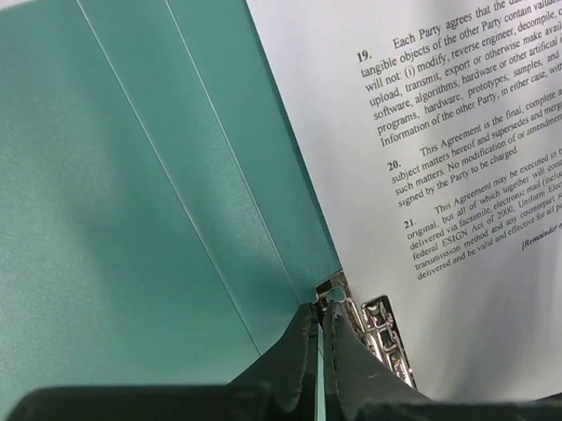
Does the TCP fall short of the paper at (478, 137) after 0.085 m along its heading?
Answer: No.
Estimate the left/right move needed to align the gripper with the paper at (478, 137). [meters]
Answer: 0.056 m right.
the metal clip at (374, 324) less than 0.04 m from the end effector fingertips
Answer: Yes.
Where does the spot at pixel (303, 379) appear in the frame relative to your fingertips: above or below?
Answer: Below.
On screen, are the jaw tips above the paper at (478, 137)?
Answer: No.
